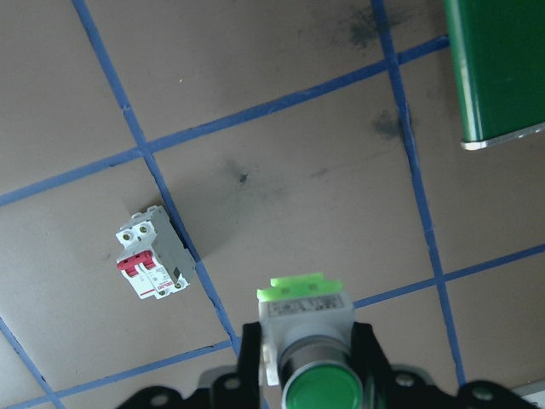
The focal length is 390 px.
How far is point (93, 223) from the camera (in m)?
0.412
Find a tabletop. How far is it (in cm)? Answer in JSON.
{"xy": [298, 171], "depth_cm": 39.2}
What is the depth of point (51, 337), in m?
0.464
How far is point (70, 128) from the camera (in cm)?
37.8
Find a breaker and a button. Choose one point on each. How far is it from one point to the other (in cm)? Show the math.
Breaker: at (151, 264), depth ~ 36.3 cm
Button: at (305, 342), depth ~ 14.0 cm
Difference in the image plane ~ 12.6 cm
Depth difference = 36.3 - 14.0 = 22.3 cm
Distance = sqrt(difference in the image plane**2 + depth difference**2) = sqrt(12.6**2 + 22.3**2) = 25.6 cm
